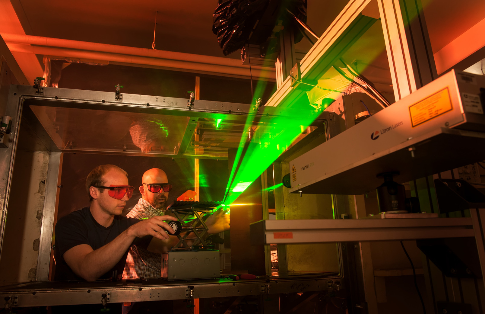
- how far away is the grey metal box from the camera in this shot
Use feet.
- 4.2ft
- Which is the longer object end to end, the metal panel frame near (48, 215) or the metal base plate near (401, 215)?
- The metal panel frame
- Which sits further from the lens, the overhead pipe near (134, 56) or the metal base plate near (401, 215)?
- The overhead pipe
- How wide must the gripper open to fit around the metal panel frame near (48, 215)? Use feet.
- 0.2ft
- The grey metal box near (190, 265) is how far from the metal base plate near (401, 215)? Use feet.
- 2.4ft
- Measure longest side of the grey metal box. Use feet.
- 0.7ft
